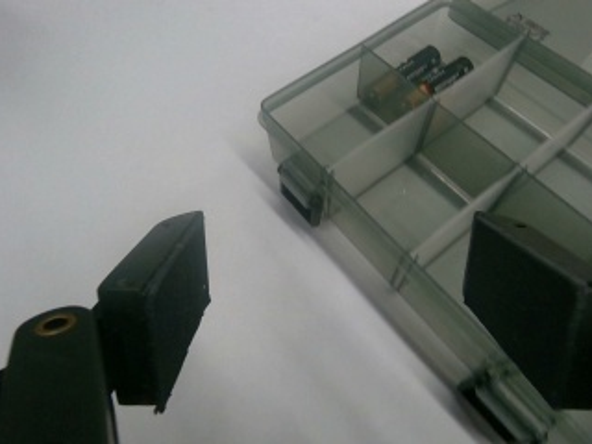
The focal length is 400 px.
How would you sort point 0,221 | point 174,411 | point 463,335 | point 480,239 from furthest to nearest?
point 0,221, point 174,411, point 463,335, point 480,239

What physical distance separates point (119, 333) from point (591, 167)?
235 millimetres

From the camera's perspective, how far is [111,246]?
20.3 centimetres

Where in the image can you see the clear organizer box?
(500, 174)

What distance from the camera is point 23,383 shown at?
54 millimetres

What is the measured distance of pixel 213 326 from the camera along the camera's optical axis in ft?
0.597

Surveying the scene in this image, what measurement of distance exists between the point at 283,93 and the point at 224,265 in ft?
0.285

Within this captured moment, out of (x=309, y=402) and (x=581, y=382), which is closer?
(x=581, y=382)

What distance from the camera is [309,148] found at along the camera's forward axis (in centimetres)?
22.2

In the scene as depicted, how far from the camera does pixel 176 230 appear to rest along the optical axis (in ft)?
0.295

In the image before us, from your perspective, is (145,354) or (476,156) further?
(476,156)

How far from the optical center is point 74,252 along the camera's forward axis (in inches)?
7.96

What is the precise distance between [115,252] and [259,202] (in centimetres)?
7.6

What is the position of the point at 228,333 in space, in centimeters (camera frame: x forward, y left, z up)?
(18.0, 3.0, -5.0)

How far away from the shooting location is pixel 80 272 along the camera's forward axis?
7.77 inches

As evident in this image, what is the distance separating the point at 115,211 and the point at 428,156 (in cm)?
16.7

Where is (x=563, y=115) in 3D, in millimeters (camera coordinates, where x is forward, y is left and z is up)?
(220, -148, 59)

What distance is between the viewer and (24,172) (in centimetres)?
22.6
